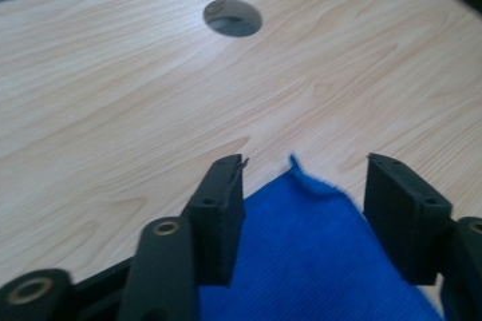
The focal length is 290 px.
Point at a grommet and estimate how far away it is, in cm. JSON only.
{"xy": [232, 15], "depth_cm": 24.5}
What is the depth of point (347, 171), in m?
0.192
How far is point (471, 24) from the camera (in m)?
0.309
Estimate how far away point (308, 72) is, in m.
0.229
